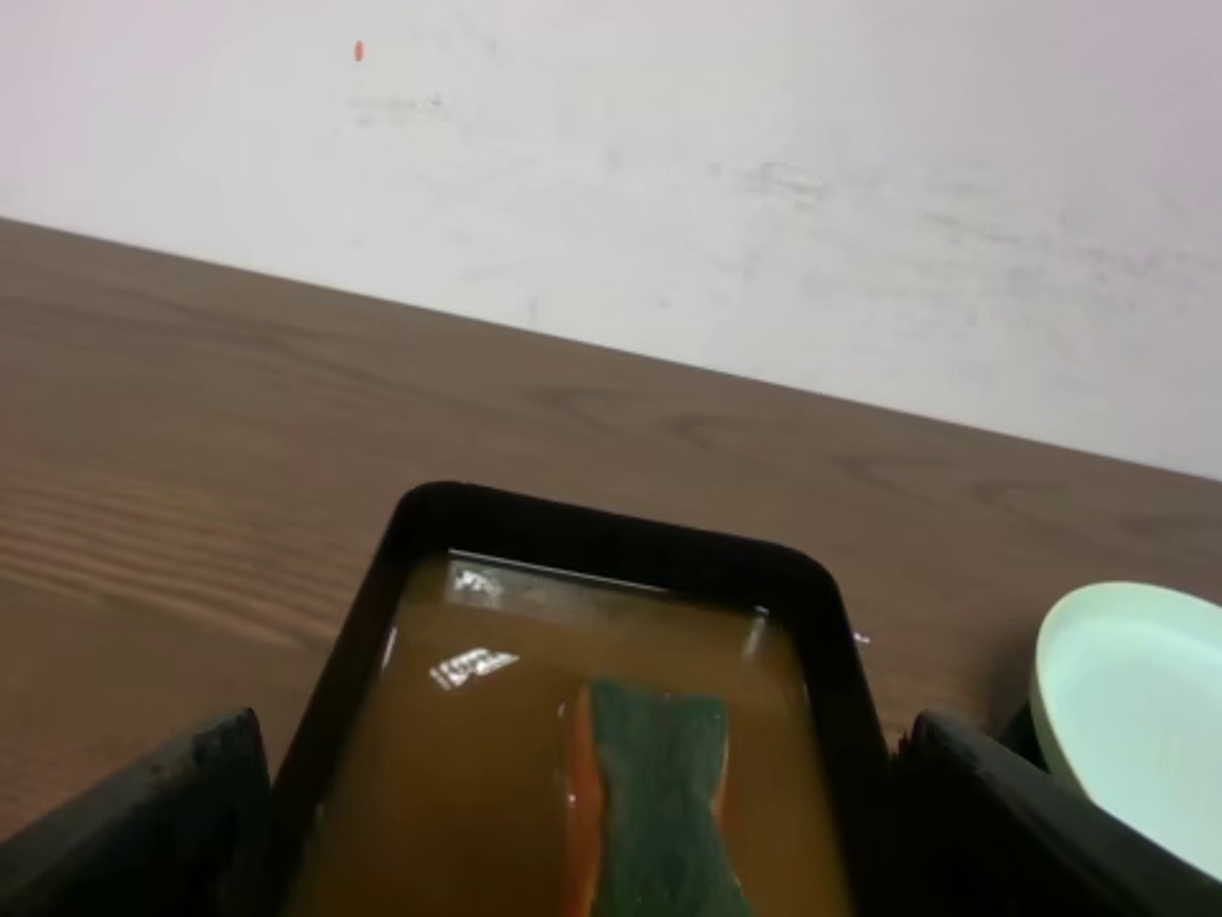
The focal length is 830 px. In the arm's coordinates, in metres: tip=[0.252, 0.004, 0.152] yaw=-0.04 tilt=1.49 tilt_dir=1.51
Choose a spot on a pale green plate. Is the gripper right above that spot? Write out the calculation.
Pale green plate: at (1192, 727)
Spot straight below the gripper: below the image
Error right in the image ≈ 0.291 m
Error up in the image ≈ 0.174 m
Image right, in the arm's axes = (cos(yaw), sin(yaw)) = (cos(-0.04), sin(-0.04)) = (0.999, -0.040)
Image up, in the arm's axes = (-sin(yaw), cos(yaw)) = (0.040, 0.999)
Move = error right × image right + error up × image up = 0.291 × (0.999, -0.040) + 0.174 × (0.040, 0.999) = (0.298, 0.162) m
New position = tip + move = (0.252, 0.004) + (0.298, 0.162) = (0.550, 0.166) m
Distance to move = √(0.298² + 0.162²) = 0.339 m
Lined up (within 0.02 m)? 0.339 ≥ 0.02, so no
